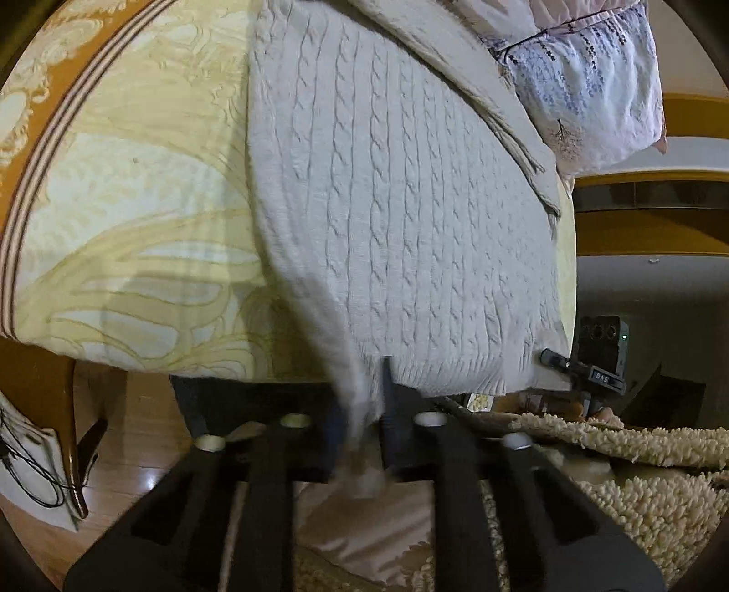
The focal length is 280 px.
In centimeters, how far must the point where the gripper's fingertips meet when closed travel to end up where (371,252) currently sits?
6.0

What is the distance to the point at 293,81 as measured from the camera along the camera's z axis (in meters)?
0.105

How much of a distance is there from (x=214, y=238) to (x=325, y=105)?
3.42 inches

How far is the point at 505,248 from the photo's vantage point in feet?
0.839

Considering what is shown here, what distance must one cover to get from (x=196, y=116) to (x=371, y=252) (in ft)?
0.344

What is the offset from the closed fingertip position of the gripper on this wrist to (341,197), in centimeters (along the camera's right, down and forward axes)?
(-0.9, -8.5, 0.1)

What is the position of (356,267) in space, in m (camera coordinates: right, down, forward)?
(-0.003, -0.016, 0.135)

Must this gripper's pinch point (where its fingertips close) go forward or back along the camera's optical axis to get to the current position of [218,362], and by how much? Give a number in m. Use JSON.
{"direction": "back", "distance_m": 0.038}

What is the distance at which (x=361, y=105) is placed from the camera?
0.132 m

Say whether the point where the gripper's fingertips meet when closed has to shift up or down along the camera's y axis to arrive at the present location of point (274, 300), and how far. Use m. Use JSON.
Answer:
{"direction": "up", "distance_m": 0.035}

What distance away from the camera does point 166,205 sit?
0.262 ft

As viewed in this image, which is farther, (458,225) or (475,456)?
(458,225)

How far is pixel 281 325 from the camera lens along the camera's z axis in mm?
111

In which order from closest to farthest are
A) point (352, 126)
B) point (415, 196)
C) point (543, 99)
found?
point (352, 126) < point (415, 196) < point (543, 99)

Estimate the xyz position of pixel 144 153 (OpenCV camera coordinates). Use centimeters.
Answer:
(-7.9, -5.4, 7.1)

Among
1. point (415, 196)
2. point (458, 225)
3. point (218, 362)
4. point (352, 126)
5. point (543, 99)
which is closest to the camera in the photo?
point (218, 362)

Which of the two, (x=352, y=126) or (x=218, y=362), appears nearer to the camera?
(x=218, y=362)

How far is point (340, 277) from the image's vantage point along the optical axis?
0.424ft

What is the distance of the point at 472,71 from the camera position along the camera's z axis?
0.231 metres

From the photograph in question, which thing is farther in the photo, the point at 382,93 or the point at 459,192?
the point at 459,192

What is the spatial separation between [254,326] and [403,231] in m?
0.096

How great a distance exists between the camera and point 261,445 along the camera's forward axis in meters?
0.066

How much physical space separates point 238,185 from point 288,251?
0.115 ft

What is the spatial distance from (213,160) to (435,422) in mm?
121

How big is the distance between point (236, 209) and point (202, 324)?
4.6 cm

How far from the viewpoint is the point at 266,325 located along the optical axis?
0.350ft

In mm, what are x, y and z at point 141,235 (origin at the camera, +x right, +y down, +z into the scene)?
(-76, -22, 74)
